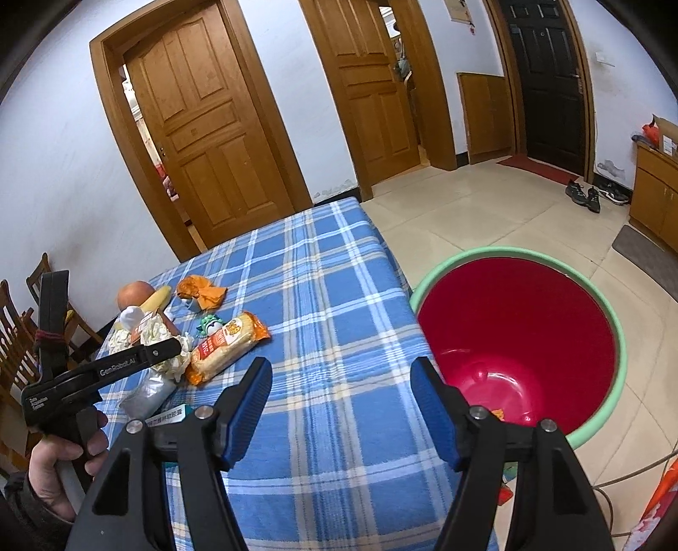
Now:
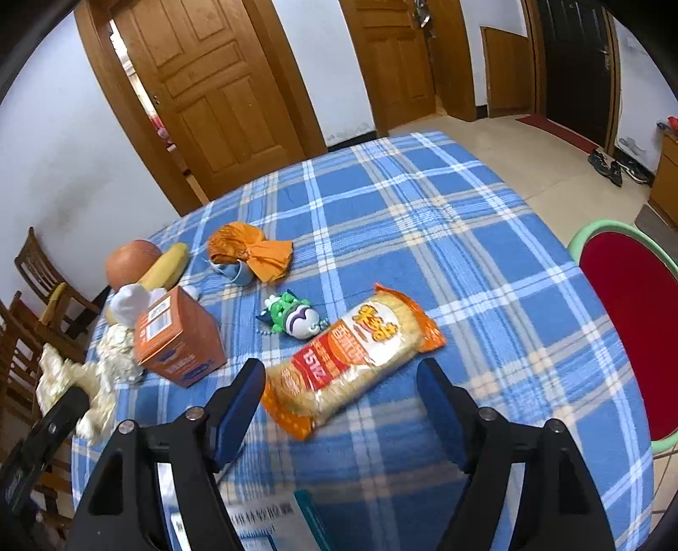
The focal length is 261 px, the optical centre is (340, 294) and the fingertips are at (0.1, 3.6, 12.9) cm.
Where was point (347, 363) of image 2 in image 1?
[217, 345]
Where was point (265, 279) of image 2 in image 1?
[204, 308]
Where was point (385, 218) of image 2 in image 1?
[279, 272]
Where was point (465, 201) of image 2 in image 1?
[333, 255]
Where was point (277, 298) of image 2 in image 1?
[207, 317]
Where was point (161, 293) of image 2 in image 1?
[151, 314]
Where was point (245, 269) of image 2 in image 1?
[195, 302]
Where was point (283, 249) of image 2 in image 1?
[218, 292]
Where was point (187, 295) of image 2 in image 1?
[166, 317]
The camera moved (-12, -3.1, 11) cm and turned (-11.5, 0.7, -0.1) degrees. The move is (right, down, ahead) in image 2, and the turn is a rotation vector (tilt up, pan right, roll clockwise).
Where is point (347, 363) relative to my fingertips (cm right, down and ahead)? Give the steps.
Same point in image 1: (217, 345)
Lens distortion: too large to triangulate
Estimated depth ≈ 12.2 cm
Right of the camera = (x − centre x) × depth / focal length = (347 − 340) × 12.2 / 261 = 0.3 cm
Down from the camera = (y − centre y) × depth / focal length = (363 − 294) × 12.2 / 261 = 3.2 cm
Offset = (right, down, depth) − fingertips = (0.3, 3.2, 12.2) − (0.1, 3.6, 12.9) = (0.2, -0.4, -0.7) cm
Between the fingers? yes
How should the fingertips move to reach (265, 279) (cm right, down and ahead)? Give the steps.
Same point in image 1: (204, 308)
Lens distortion: too large to triangulate
Estimated depth ≈ 17.9 cm
Right of the camera = (x − centre x) × depth / focal length = (265 − 340) × 17.9 / 261 = -5.1 cm
Down from the camera = (y − centre y) × depth / focal length = (279 − 294) × 17.9 / 261 = -1.0 cm
Offset = (right, down, depth) − fingertips = (-5.1, -1.0, 17.9) − (0.1, 3.6, 12.9) = (-5.2, -4.6, 5.0) cm
Between the fingers? no
